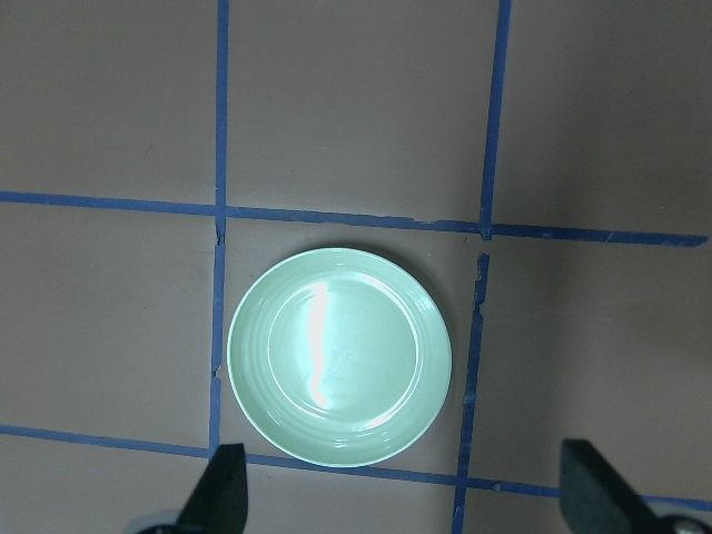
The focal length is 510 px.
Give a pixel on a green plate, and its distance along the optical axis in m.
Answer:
(339, 357), 0.484 m

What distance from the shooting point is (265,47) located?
456 mm

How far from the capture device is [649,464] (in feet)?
1.556

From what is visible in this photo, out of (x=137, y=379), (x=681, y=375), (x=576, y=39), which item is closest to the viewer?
(x=576, y=39)

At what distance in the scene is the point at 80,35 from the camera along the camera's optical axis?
470 mm

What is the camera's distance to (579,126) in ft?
1.442

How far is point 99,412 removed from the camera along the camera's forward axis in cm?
52.1

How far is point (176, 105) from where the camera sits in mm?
470

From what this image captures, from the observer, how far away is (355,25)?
0.446 metres

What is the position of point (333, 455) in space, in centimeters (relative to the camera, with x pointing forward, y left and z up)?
(48.7, 2.6, -17.9)

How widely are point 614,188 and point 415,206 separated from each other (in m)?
0.171

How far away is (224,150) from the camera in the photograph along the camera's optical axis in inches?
18.58

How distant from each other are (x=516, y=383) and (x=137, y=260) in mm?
377

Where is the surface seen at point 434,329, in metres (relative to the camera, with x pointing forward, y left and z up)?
(0.467, -0.067, -0.058)

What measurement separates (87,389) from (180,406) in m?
0.099

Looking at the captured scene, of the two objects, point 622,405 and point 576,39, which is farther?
point 622,405

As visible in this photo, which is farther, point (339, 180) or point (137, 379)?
point (137, 379)

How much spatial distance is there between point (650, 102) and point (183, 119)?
0.408 meters
